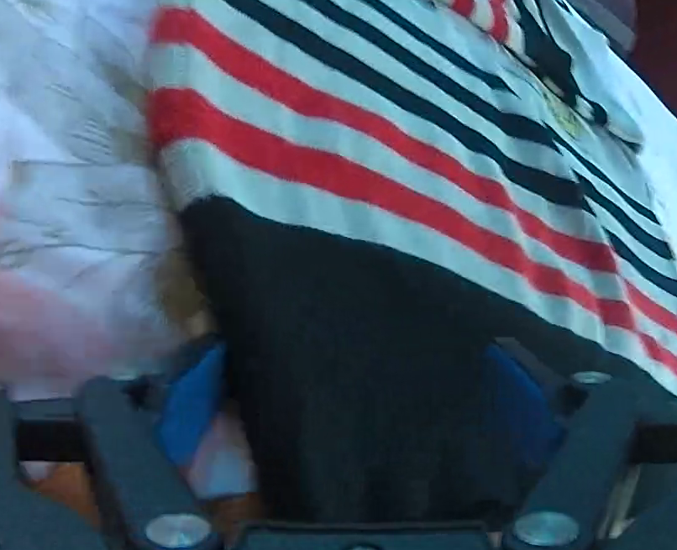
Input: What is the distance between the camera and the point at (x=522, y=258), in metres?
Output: 0.264 m.
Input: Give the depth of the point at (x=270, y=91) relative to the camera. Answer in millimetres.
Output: 190 mm.
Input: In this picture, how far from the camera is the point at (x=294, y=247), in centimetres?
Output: 16.8 cm.
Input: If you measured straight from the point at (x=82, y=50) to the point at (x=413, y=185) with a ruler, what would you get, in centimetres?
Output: 12.8 cm.
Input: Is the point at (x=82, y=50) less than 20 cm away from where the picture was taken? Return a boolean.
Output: True
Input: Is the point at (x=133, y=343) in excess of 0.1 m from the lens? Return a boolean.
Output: True
